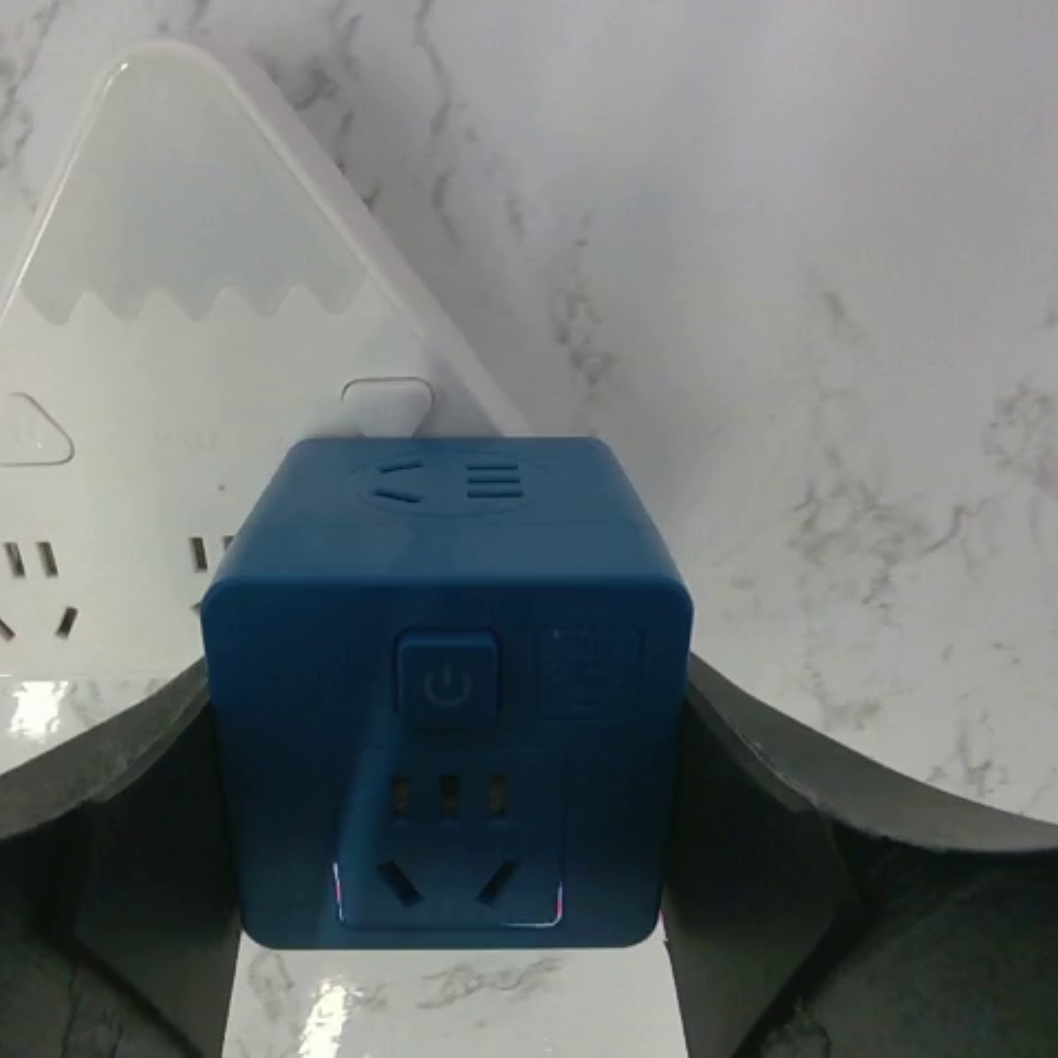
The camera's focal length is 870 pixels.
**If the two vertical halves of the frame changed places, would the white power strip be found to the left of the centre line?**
no

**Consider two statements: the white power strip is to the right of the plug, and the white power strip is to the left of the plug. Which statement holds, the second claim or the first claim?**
the second claim

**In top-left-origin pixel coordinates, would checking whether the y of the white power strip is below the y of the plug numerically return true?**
yes

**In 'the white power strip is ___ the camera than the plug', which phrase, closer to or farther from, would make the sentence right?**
farther from

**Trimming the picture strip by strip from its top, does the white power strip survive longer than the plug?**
no

